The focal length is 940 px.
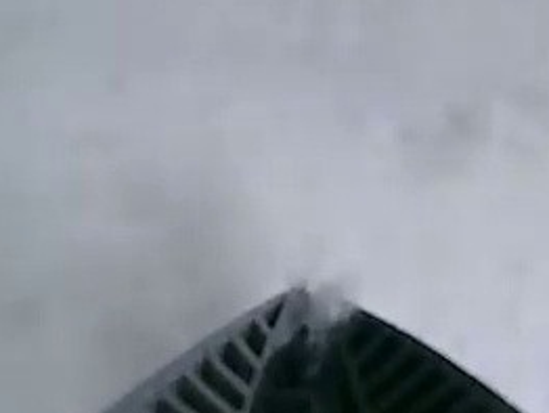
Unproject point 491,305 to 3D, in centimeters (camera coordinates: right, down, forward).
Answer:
(3.1, 1.4, 13.5)

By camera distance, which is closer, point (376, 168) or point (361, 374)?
point (361, 374)

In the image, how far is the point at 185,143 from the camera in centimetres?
13.9

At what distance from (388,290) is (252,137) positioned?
3.0 cm

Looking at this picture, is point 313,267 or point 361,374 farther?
point 313,267

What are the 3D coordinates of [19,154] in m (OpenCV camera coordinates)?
(-0.036, -0.008, 0.140)

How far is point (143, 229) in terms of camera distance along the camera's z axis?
138 mm

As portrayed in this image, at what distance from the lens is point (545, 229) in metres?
0.135

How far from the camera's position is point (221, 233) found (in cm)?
13.7

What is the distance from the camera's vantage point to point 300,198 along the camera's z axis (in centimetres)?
13.7

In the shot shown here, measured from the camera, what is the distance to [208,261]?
13.7 cm

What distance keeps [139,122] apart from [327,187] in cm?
2.9

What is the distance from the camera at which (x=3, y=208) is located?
0.456 ft

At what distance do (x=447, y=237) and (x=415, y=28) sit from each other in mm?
32

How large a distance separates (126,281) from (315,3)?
4.9 centimetres

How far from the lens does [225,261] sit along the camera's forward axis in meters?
0.137

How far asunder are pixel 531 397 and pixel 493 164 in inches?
1.31

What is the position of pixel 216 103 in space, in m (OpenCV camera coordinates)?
(-0.008, -0.015, 0.139)

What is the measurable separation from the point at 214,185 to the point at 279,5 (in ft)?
0.094

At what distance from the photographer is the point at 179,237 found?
0.138 meters
